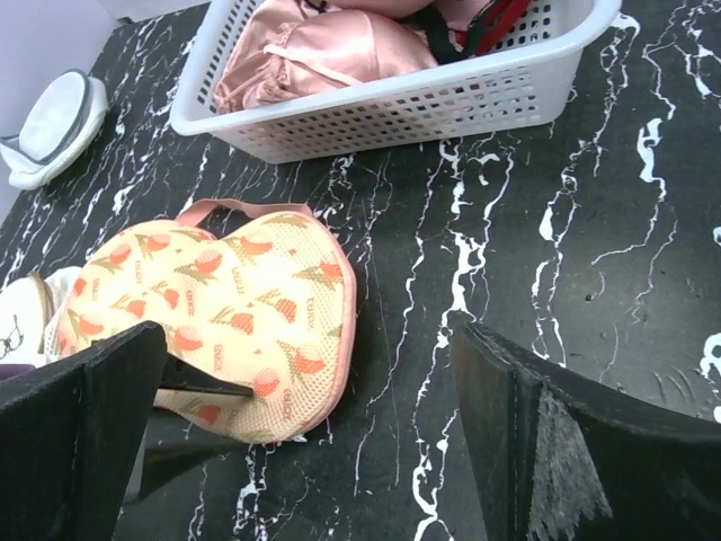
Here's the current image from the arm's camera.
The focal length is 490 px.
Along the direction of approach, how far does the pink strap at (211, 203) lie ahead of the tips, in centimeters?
It's 30.0 centimeters.

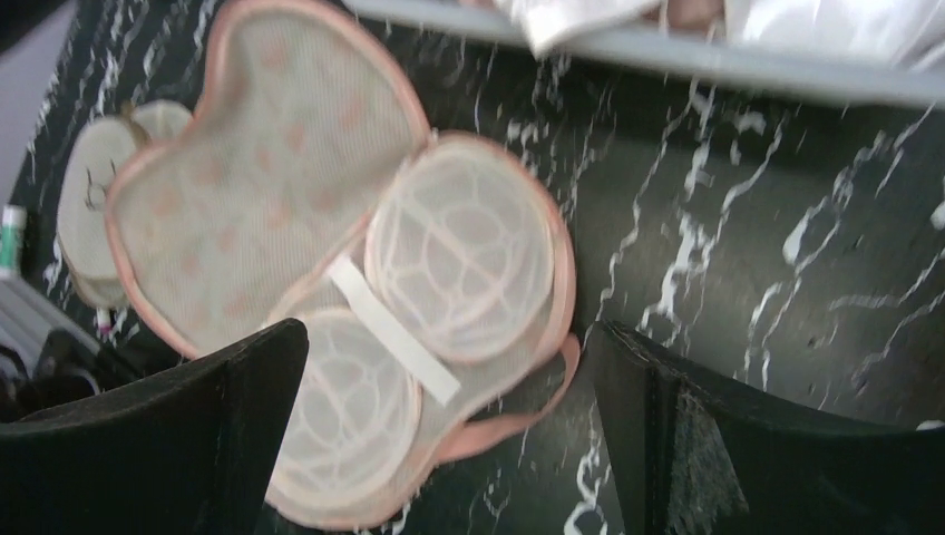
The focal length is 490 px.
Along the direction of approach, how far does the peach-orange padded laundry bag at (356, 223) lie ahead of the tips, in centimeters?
It's 19.1 centimeters.

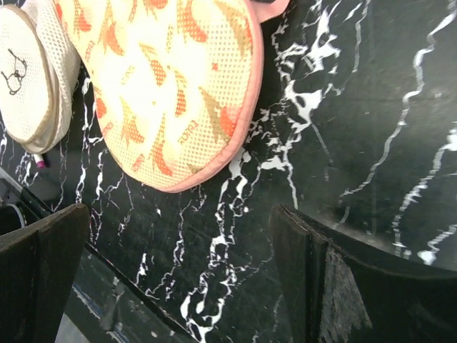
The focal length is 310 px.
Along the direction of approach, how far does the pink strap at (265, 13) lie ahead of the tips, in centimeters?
It's 12.0 centimeters.

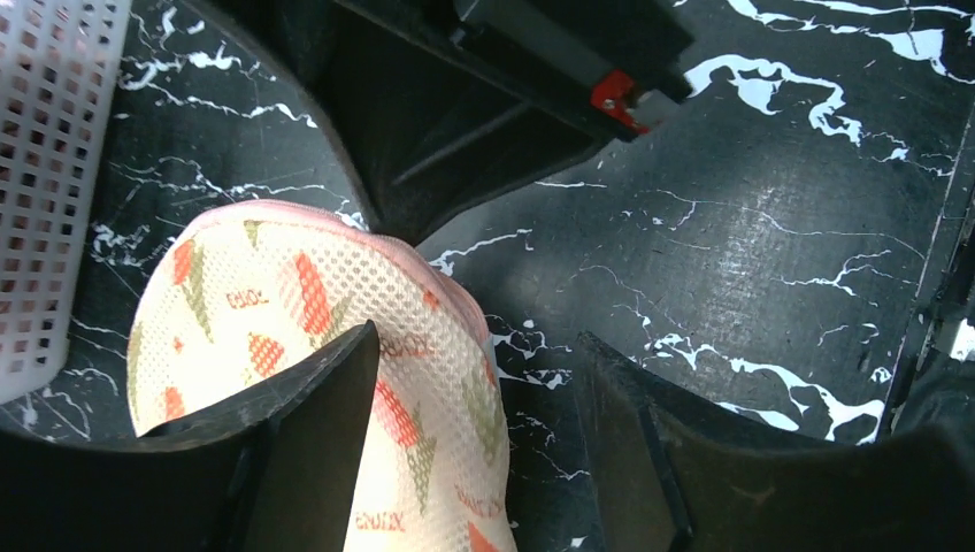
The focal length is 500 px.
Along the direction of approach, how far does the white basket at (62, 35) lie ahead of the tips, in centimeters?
It's 16.5 centimeters.

